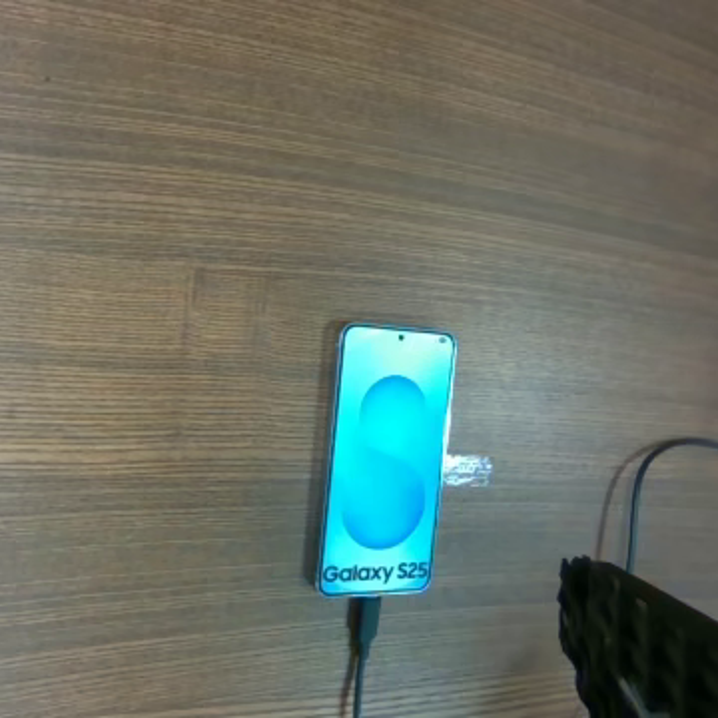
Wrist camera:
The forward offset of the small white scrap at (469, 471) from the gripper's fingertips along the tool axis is 24.0 cm.
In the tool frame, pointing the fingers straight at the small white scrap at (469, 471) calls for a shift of 11.5 cm right and 15.1 cm down.
